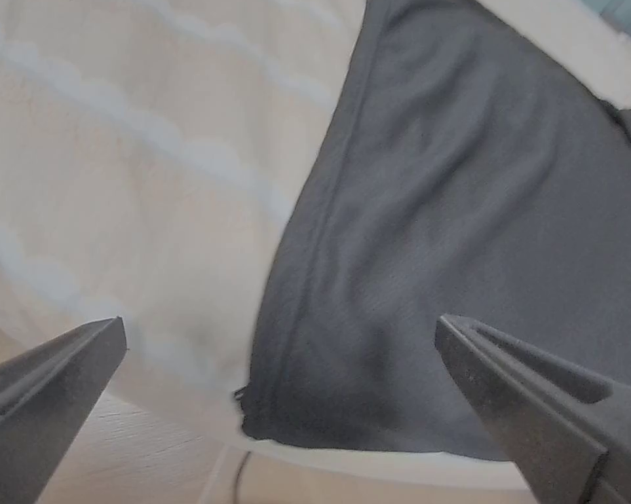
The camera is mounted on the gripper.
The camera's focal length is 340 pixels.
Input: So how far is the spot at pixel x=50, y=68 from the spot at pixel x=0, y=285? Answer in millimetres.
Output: 101 millimetres
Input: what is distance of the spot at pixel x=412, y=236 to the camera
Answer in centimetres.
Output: Estimated at 16.5 centimetres.
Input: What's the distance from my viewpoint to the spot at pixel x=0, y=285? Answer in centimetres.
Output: Approximately 10.6 centimetres.
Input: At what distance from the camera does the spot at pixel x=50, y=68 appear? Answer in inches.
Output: Depth: 4.5 inches.
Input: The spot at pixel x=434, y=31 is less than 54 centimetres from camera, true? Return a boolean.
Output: true
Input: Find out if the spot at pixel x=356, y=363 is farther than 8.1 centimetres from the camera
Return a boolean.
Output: true
